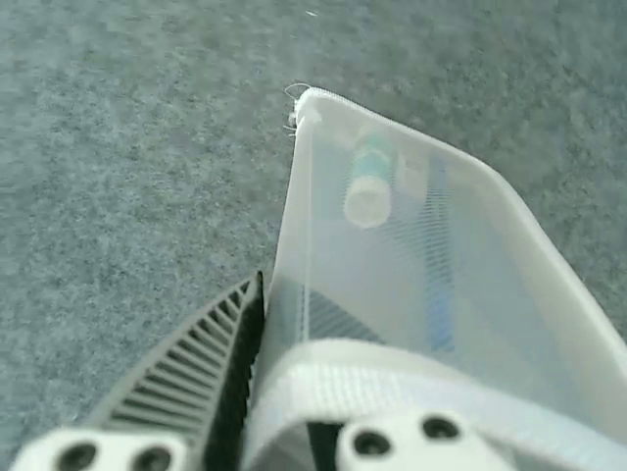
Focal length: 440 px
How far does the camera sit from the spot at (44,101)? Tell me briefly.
25.7 centimeters, roughly.
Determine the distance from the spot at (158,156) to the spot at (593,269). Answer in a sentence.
I'd say 27.3 centimeters.
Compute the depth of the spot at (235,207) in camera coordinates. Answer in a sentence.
I'd say 25.3 centimeters.
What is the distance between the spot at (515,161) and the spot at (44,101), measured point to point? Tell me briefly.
Somewhere around 28.6 centimeters.
